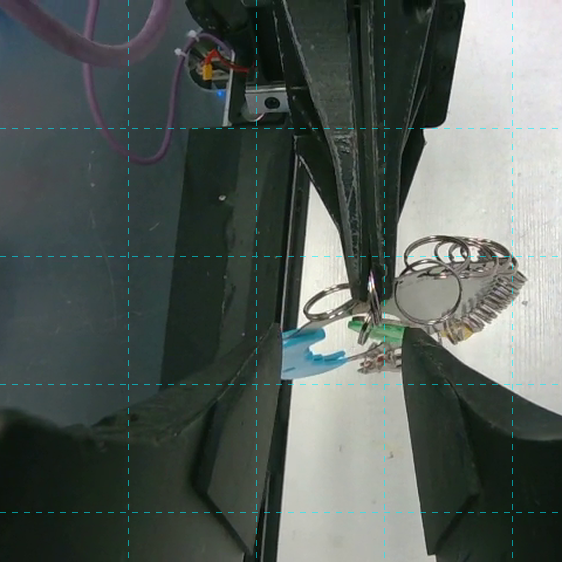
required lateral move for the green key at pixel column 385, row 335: right
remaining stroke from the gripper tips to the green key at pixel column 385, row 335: 1.0 centimeters
